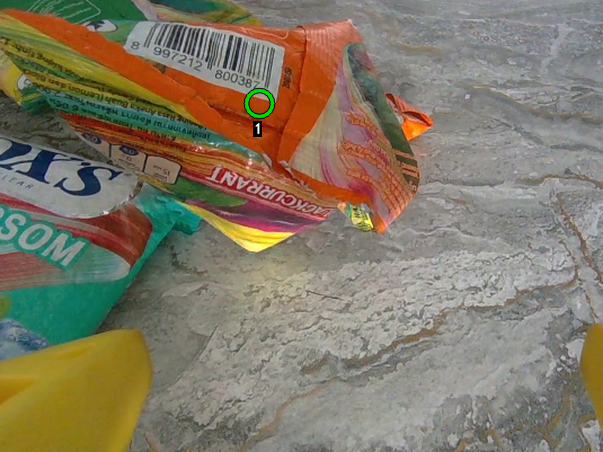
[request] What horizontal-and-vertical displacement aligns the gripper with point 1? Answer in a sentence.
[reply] Shift it 2.6 cm to the left and 4.3 cm up.
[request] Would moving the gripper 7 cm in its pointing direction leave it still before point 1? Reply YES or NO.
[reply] NO.
